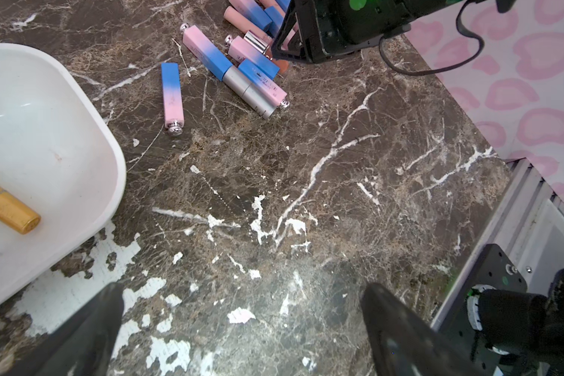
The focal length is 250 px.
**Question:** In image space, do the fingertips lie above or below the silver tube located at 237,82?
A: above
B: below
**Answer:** B

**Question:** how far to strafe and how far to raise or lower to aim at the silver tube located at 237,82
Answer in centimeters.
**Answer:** 0.8cm left, then 1.9cm up

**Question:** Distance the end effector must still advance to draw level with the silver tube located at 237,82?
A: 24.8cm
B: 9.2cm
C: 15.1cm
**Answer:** A

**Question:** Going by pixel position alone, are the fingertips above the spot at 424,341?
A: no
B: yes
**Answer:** B

